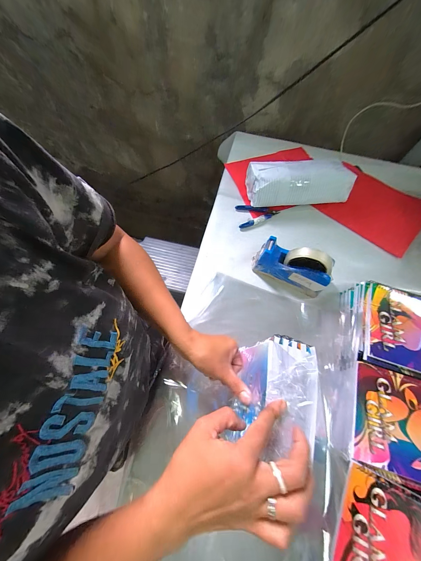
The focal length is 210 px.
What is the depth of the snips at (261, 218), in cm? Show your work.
Edges: (235, 206), (279, 211)
Actual size: about 12.1 cm
Apparent size = sqrt((279 - 235)^2 + (211 - 206)^2) = 44 px
Depth = focal length * actual size / apparent size = 210 * 12.1 / 44 = 57.8 cm
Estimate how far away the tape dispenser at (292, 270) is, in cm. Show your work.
Edges: (257, 252), (330, 283)
Actual size: about 17.3 cm
Apparent size = sqrt((330 - 257)^2 + (283 - 252)^2) = 79 px
Depth = focal length * actual size / apparent size = 210 * 17.3 / 79 = 46.0 cm
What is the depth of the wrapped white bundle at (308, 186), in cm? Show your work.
Edges: (245, 185), (355, 180)
Actual size: about 28.8 cm
Apparent size = sqrt((355 - 245)^2 + (185 - 180)^2) = 110 px
Depth = focal length * actual size / apparent size = 210 * 28.8 / 110 = 55.0 cm
